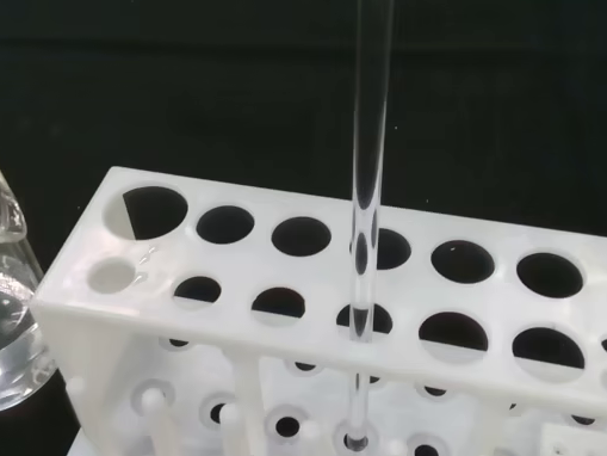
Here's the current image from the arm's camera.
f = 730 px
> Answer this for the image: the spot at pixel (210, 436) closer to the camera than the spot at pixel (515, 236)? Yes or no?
no
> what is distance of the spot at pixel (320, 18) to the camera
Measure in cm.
51.3
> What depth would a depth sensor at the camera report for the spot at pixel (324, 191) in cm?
39.8
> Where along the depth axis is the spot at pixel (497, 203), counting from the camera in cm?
38.9
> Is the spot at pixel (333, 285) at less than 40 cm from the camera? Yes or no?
yes
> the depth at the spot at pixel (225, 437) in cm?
23.9
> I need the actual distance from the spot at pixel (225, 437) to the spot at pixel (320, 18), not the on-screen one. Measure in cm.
35.1
